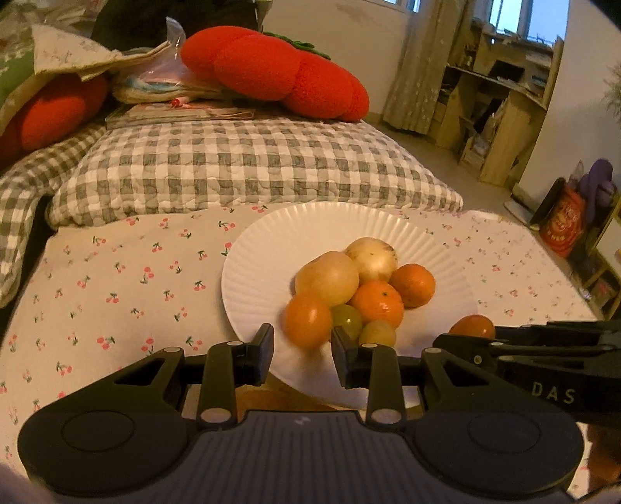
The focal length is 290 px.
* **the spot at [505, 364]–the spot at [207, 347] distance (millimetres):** 193
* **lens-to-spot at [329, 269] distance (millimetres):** 209
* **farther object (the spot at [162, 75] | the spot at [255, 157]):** spot at [162, 75]
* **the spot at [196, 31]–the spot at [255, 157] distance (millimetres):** 739
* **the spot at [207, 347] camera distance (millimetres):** 203
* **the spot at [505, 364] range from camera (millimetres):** 99
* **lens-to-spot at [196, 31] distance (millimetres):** 641
